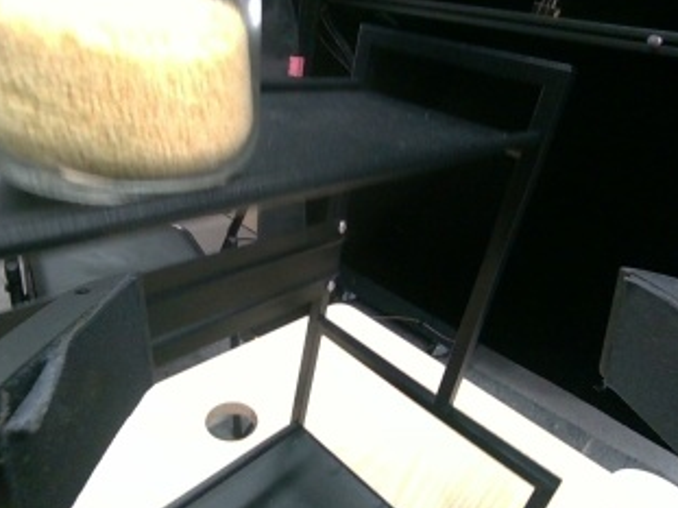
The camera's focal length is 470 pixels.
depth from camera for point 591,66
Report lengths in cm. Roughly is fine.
107 cm.

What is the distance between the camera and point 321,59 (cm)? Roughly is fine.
157 cm.

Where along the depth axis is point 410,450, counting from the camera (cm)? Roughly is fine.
41 cm.

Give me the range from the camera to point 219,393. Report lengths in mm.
420 mm.

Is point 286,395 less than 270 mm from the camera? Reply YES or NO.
NO.

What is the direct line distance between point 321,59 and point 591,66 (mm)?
835 mm.

